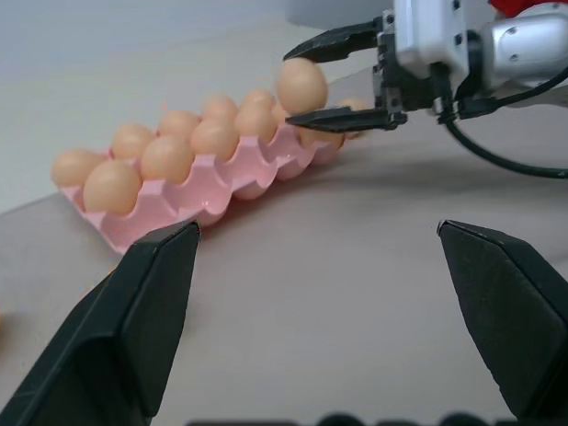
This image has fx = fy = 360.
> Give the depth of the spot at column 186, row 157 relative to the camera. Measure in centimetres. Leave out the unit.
27.6
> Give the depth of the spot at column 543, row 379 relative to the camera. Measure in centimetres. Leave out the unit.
6.3
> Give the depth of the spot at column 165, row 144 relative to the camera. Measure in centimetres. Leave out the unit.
27.2
